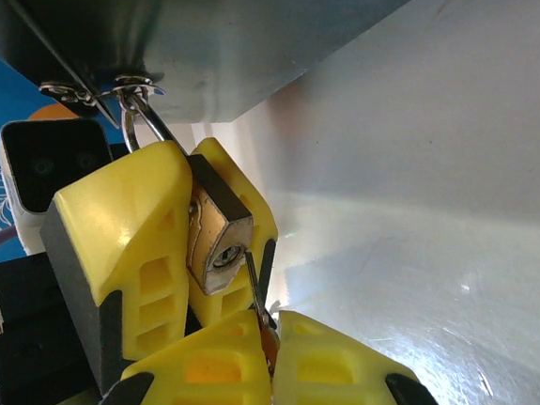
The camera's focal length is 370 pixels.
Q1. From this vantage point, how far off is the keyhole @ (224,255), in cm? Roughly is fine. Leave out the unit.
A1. 9

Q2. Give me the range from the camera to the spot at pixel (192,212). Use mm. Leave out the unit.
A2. 93

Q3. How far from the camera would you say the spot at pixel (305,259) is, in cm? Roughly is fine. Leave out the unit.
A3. 26

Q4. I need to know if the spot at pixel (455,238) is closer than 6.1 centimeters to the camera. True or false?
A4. false

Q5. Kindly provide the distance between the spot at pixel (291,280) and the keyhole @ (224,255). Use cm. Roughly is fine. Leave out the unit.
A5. 23

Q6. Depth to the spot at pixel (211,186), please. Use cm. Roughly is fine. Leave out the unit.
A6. 9

